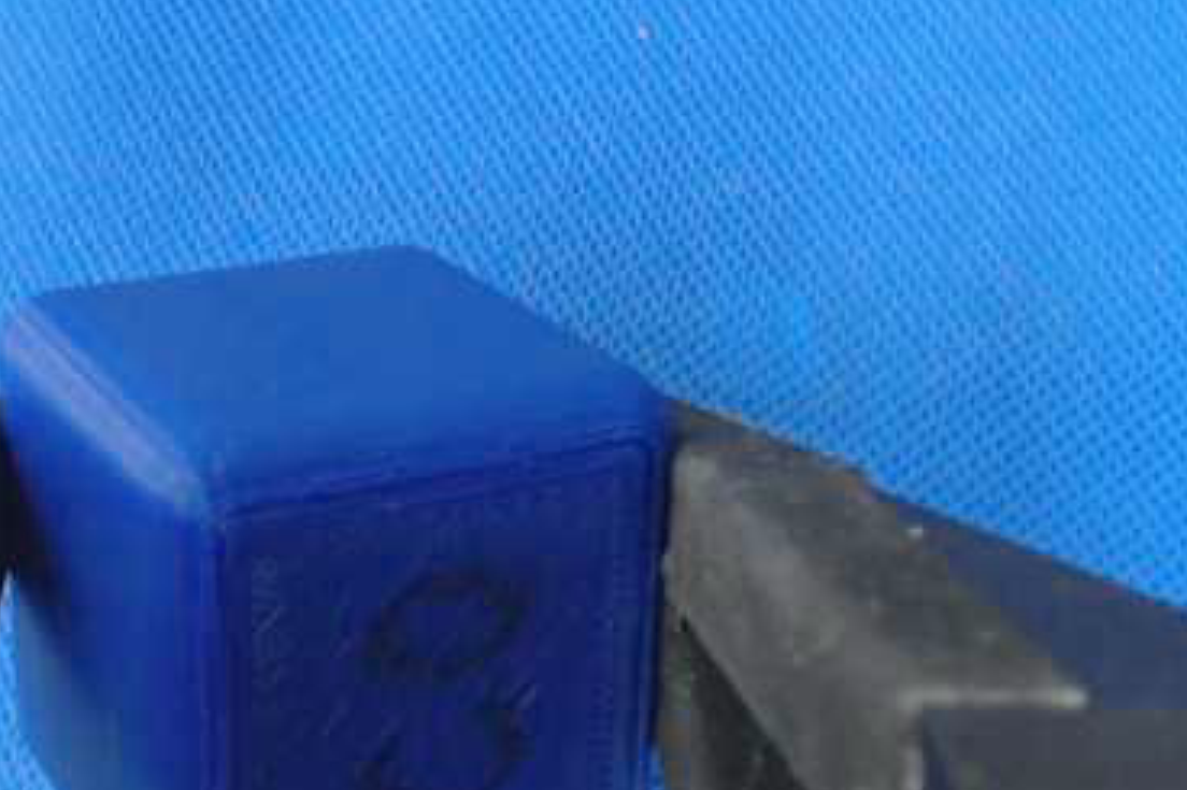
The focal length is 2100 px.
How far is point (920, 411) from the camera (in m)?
0.187
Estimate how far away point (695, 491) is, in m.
0.128
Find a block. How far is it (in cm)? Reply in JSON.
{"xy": [346, 507], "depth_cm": 12.4}
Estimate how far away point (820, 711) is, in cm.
10.5
